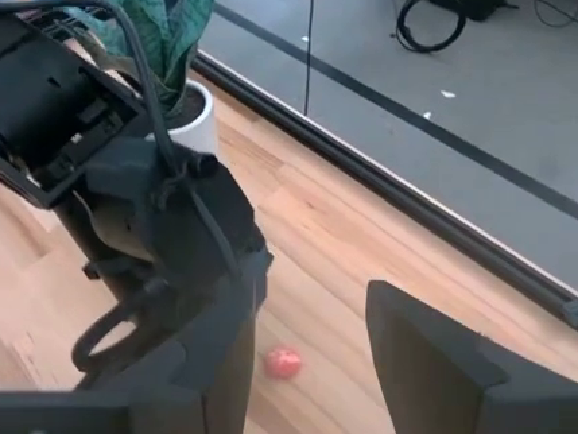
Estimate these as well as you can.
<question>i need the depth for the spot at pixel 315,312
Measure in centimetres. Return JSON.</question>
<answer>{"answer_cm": 43.1}</answer>
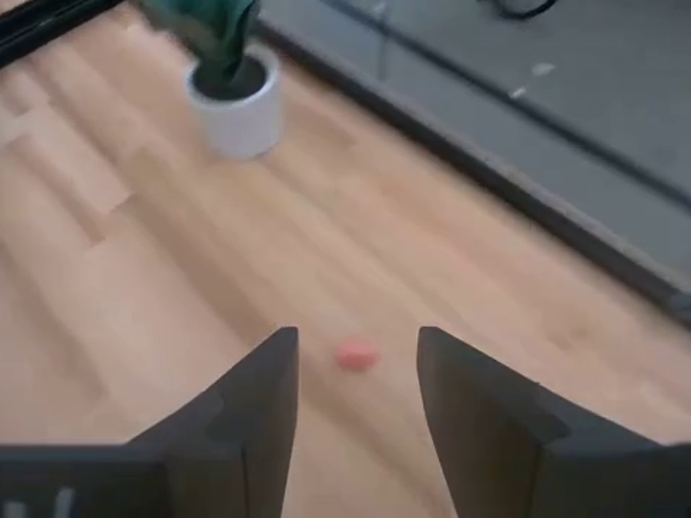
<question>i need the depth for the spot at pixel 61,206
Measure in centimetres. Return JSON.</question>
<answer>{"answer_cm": 47.9}</answer>
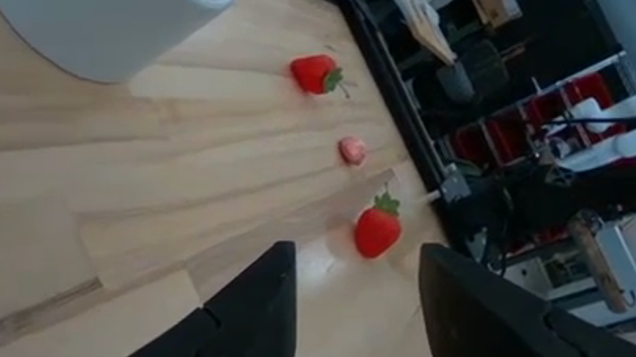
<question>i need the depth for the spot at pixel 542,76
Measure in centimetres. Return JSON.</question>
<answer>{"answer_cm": 381.9}</answer>
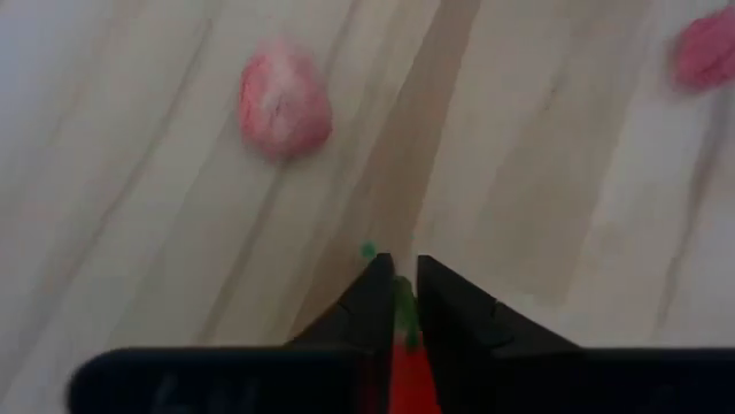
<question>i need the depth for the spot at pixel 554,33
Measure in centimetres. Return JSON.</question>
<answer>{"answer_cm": 15.8}</answer>
